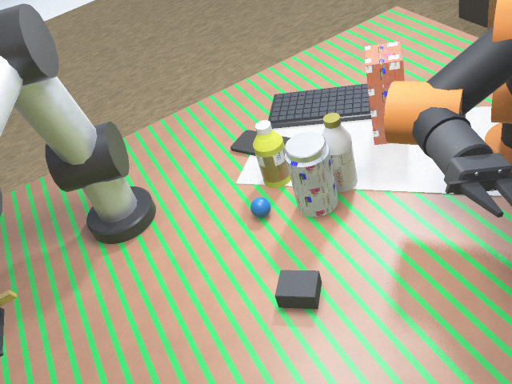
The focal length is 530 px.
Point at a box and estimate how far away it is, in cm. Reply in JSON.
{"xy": [298, 289], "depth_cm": 83.7}
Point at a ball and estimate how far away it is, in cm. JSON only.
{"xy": [260, 207], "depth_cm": 99.7}
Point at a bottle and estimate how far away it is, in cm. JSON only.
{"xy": [270, 155], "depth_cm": 102.0}
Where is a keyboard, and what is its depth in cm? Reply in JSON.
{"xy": [319, 106], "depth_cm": 123.1}
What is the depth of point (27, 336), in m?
0.94
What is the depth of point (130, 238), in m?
1.06
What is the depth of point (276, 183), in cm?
106.7
